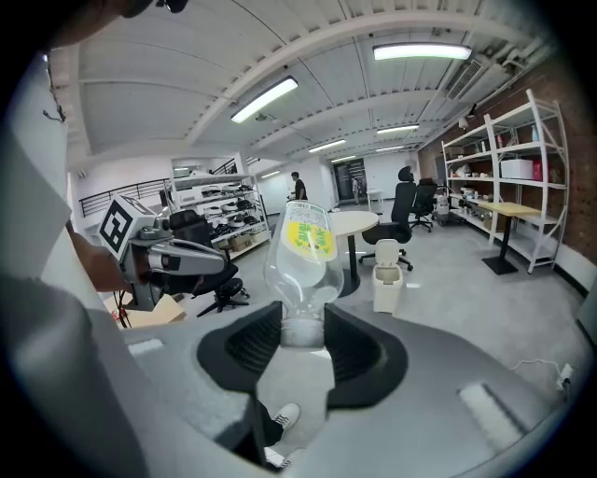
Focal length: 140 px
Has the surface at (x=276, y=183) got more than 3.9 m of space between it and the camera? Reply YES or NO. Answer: YES.
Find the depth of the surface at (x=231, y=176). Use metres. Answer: About 2.725 m.
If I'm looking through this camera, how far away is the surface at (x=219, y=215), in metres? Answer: About 2.437 m.
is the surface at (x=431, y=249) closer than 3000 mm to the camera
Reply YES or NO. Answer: YES.
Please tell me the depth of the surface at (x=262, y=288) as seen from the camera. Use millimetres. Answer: About 1702 mm.
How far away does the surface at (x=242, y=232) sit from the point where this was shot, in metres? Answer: About 3.067 m.
